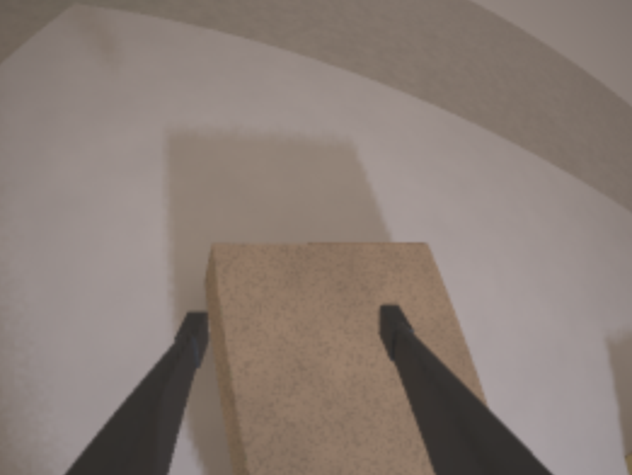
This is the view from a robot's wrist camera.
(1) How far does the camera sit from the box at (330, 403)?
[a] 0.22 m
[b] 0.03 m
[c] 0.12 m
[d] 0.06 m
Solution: a
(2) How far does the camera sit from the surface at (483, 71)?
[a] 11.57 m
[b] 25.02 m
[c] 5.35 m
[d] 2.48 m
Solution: d
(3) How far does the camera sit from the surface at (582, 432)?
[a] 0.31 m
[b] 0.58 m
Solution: a
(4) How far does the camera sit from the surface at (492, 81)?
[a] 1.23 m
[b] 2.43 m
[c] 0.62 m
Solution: b
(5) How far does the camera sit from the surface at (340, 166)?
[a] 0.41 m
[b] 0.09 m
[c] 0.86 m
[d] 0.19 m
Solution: a
